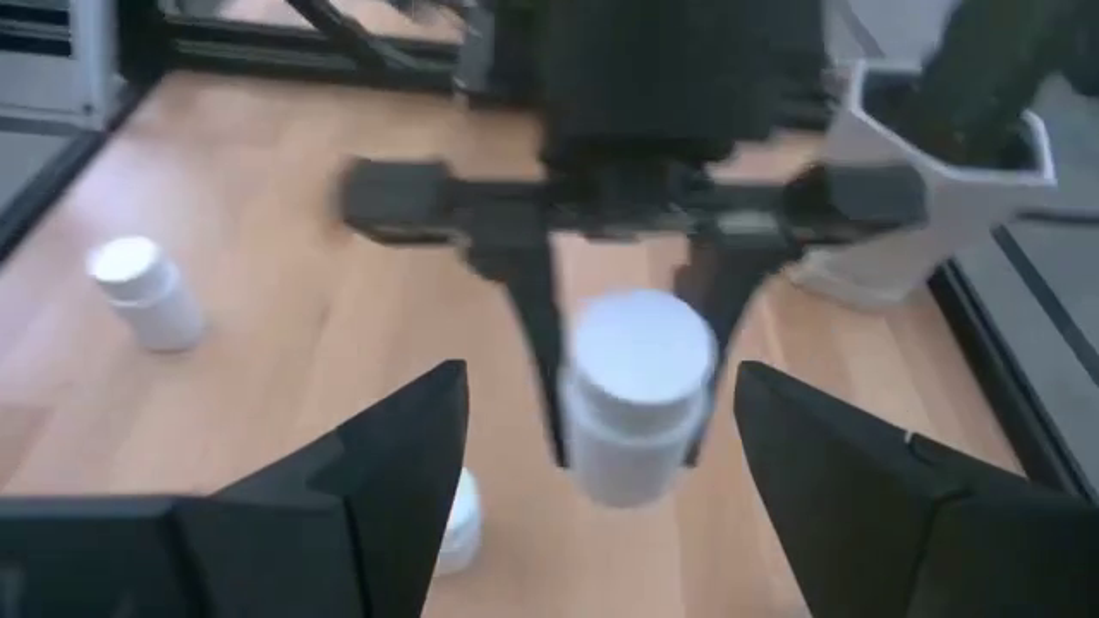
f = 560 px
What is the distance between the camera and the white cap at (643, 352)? Maybe 14.5cm.
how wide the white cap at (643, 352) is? Roughly 3.7cm.
